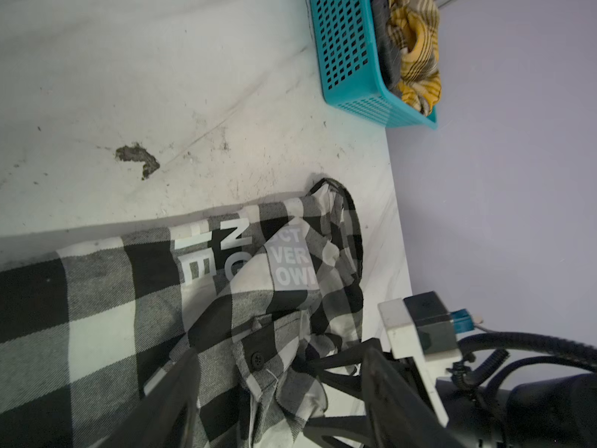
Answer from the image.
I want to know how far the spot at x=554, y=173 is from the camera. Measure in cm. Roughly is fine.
Somewhere near 53 cm.
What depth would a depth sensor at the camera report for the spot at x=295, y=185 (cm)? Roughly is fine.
Depth: 35 cm.
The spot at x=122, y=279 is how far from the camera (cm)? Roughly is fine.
About 16 cm from the camera.
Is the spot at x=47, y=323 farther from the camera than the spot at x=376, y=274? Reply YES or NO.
NO
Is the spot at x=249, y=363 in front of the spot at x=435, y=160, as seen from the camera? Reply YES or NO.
YES
